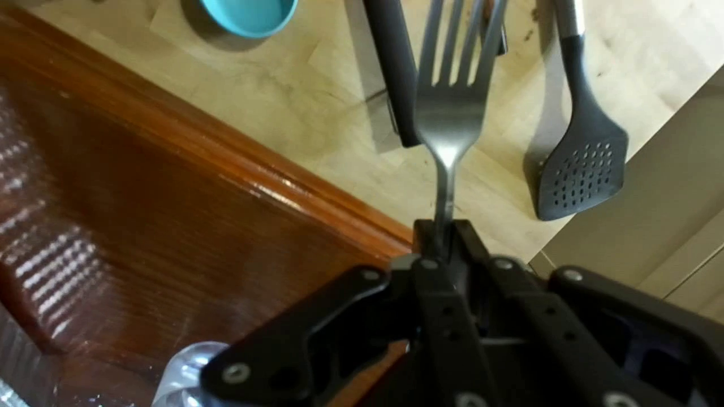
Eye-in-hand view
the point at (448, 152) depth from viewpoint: 0.157 m
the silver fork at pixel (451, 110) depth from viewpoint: 0.156 m
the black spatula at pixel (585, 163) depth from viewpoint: 0.401 m
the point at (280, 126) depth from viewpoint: 0.378 m
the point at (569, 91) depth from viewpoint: 0.395 m
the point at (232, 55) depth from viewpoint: 0.345 m
